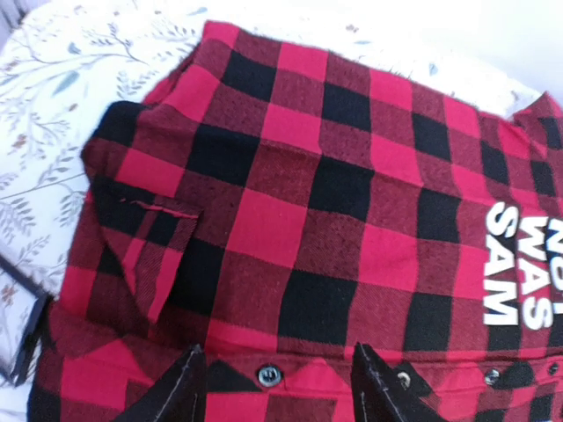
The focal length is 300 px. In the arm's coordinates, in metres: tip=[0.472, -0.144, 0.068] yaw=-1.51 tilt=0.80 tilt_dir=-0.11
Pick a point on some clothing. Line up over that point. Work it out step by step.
Clothing: pixel (296, 204)
Going straight down, the gripper lands at: (260, 340)
Gap right in the image ≈ 0.022 m
Gap up in the image ≈ 0.081 m
Image right, in the arm's axes = (cos(yaw), sin(yaw)) = (cos(-1.51), sin(-1.51)) = (0.061, -0.998)
Image up, in the arm's axes = (-sin(yaw), cos(yaw)) = (0.998, 0.061)
Move = gap right × image right + gap up × image up = 0.022 × (0.061, -0.998) + 0.081 × (0.998, 0.061) = (0.082, -0.017) m
New position = tip + move = (0.472, -0.144) + (0.082, -0.017) = (0.554, -0.161) m
Length of the move = √(0.082² + (-0.017)²) = 0.084 m
Already lined up (within 0.02 m)? 0.084 ≥ 0.02, so no
